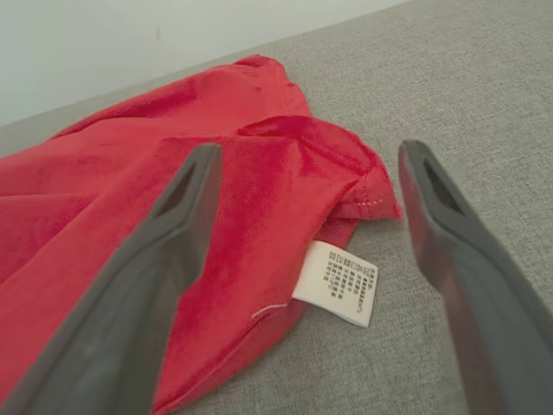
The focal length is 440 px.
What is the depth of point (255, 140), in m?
0.223
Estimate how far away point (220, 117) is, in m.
0.295
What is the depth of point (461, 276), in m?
0.075
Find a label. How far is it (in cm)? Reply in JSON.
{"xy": [336, 281], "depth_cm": 18.1}
